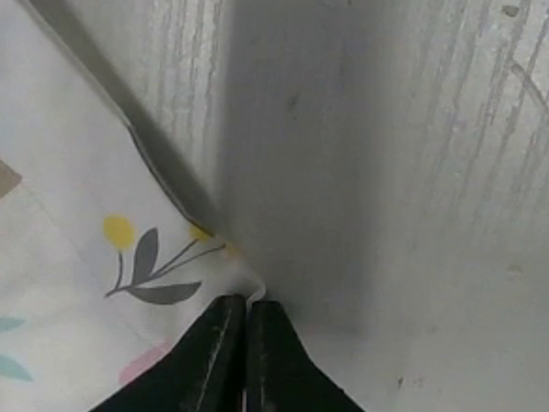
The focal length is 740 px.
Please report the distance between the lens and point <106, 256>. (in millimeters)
~140 millimetres
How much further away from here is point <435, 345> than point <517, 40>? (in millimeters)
~31 millimetres
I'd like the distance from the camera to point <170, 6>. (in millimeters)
~118 millimetres
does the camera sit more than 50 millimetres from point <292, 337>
yes
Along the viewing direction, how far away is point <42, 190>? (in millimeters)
~135 millimetres
